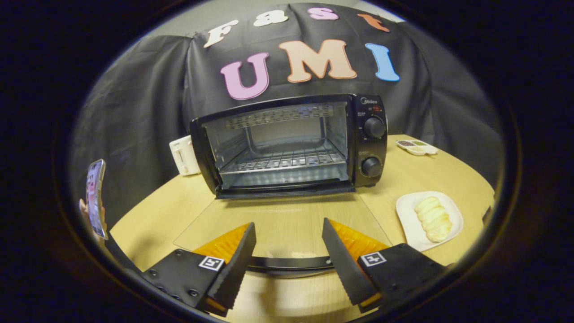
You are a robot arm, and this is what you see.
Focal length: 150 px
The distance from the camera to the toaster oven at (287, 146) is 0.455 m.
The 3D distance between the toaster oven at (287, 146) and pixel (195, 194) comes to 0.325 m.
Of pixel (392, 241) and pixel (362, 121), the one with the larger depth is pixel (362, 121).
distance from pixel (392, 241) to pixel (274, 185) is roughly 0.241 m
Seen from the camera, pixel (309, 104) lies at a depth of 0.198 m.
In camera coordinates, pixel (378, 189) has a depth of 0.272 m.
